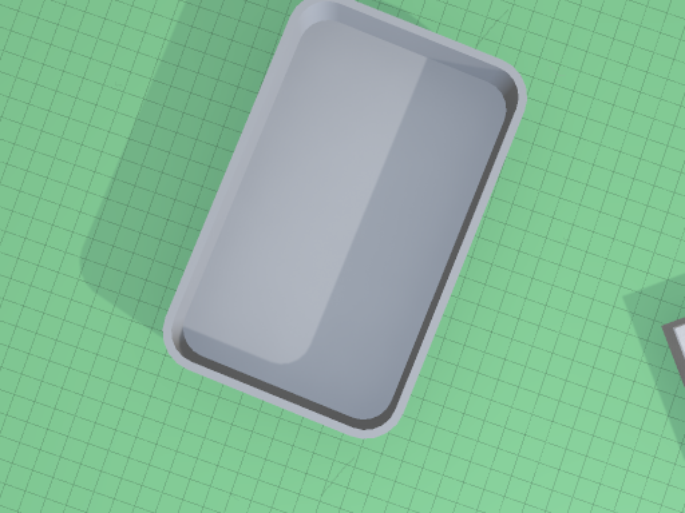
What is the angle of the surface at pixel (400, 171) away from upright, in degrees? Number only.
90
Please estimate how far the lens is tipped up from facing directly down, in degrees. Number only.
2
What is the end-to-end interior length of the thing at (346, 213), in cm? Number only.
14.2
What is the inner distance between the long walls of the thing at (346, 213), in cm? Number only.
8.6
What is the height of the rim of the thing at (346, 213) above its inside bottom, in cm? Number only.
1.9
